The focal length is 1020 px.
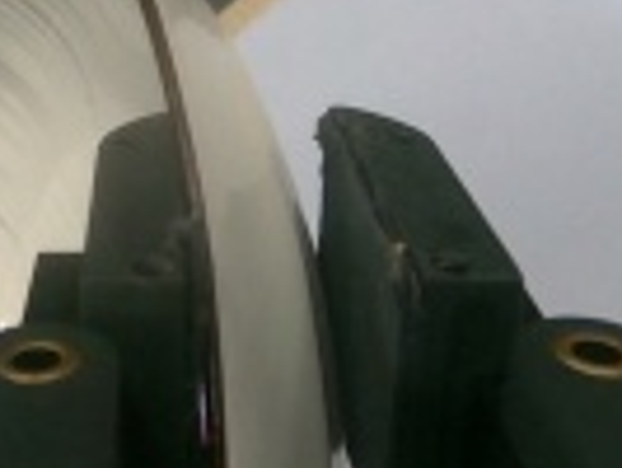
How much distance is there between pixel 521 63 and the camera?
302mm

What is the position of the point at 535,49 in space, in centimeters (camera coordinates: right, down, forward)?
(6.4, -5.4, 30.4)

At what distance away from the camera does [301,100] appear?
0.332 metres

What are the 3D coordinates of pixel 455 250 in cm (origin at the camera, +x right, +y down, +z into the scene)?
(1.1, 0.1, 8.1)

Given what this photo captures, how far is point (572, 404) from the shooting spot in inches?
2.75

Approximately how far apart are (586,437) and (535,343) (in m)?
0.011

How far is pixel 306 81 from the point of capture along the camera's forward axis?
0.335 m

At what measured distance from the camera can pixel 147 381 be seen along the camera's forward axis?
7.7 centimetres

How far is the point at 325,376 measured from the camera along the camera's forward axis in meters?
0.093

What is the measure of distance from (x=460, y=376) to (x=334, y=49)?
0.268m

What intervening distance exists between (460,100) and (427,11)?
0.132 ft

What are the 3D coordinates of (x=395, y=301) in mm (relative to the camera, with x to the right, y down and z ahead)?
(6, 5, 79)

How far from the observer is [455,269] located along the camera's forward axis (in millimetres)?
77

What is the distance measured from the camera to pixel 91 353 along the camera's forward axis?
71mm

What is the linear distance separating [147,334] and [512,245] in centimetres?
20.8

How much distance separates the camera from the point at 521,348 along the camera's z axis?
3.02 inches

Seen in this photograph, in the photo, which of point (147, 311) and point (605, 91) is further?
point (605, 91)

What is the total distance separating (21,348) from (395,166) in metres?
0.040

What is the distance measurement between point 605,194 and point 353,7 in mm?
115
